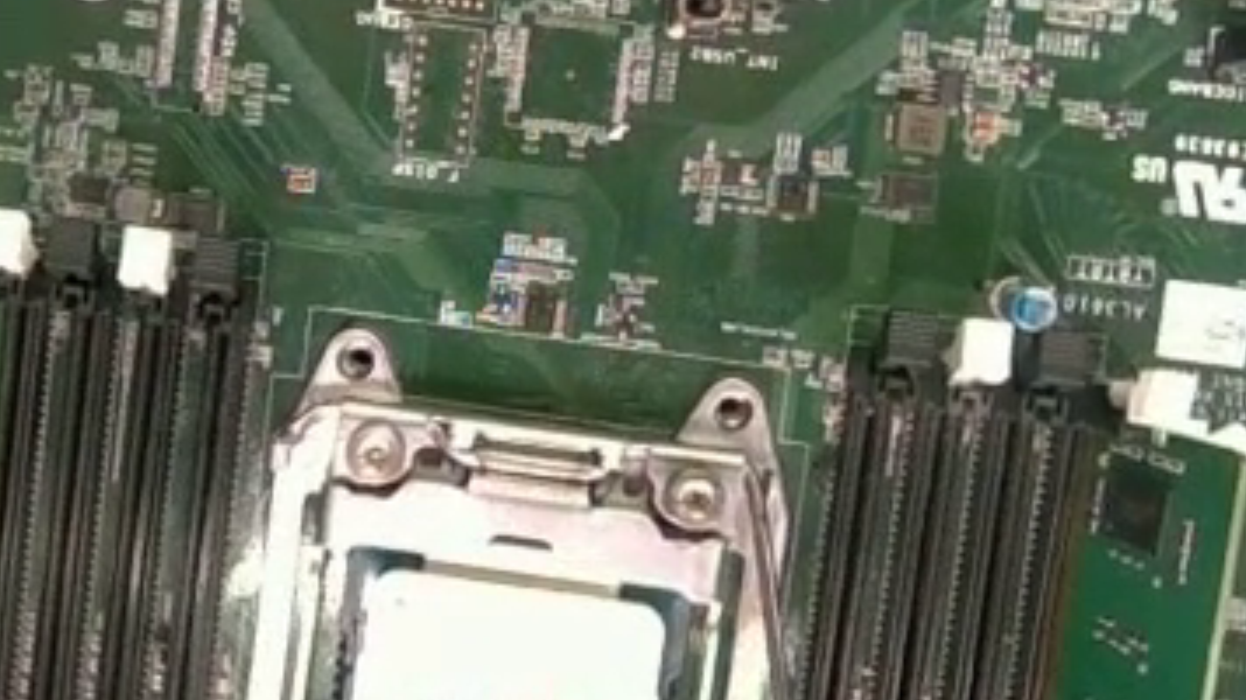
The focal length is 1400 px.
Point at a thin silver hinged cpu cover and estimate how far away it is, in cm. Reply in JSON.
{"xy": [285, 596], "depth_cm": 20.7}
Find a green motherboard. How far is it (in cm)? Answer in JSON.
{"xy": [547, 85], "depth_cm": 20.5}
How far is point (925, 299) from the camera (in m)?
0.202
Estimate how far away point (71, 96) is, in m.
0.208
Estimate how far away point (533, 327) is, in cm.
20.6
